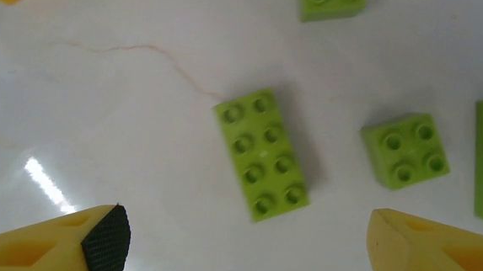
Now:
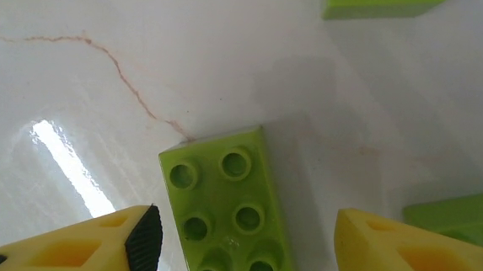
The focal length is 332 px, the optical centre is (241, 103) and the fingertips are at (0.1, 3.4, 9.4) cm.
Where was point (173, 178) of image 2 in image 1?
[224, 118]
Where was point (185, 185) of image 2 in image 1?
[233, 121]
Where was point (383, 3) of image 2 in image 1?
[332, 9]
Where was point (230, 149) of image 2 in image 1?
[257, 97]
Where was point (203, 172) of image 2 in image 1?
[242, 112]
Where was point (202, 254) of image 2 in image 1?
[246, 161]
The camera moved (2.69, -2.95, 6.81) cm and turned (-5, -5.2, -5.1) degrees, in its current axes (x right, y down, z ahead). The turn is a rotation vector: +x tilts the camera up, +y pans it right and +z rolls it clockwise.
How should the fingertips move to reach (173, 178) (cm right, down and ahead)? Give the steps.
Match in image 1: (224, 118)
Lens distortion: small
With the camera's turn undone = (224, 118) rotated by (5, 5.2, 5.1) degrees = (254, 89)
Disparity in y = 89 − 178 = -89 px
Pixels from centre = 89 − 103 = -14 px
Depth = (focal length × move down − pixels from centre × move ahead) / disparity = (332 × (-2.95) − (-14) × 6.81) / (-89) = (-979.4 − (-95.34)) / (-89) = -884.06 / (-89) = 9.9 cm
Right of the camera = (x − centre x) × depth / focal length = (173 − 241) × 9.9 / 332 = -2.0 cm
Down from the camera = (y − centre y) × depth / focal length = (178 − 103) × 9.9 / 332 = 2.2 cm
From the fingertips = (right, down, depth) − fingertips = (-2.0, 2.2, 9.9) − (0.1, 3.4, 9.4) = (-2.1, -1.2, 0.5) cm
Between the fingers? maybe
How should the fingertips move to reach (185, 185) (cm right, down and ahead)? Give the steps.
Match in image 1: (233, 121)
Lens distortion: small
With the camera's turn undone = (233, 121) rotated by (5, 5.2, 5.1) degrees = (263, 93)
Disparity in y = 93 − 185 = -92 px
Pixels from centre = 93 − 103 = -10 px
Depth = (focal length × move down − pixels from centre × move ahead) / disparity = (332 × (-2.95) − (-10) × 6.81) / (-92) = (-979.4 − (-68.1)) / (-92) = -911.3 / (-92) = 9.9 cm
Right of the camera = (x − centre x) × depth / focal length = (185 − 241) × 9.9 / 332 = -1.7 cm
Down from the camera = (y − centre y) × depth / focal length = (185 − 103) × 9.9 / 332 = 2.4 cm
From the fingertips = (right, down, depth) − fingertips = (-1.7, 2.4, 9.9) − (0.1, 3.4, 9.4) = (-1.8, -1.0, 0.5) cm
Between the fingers? maybe
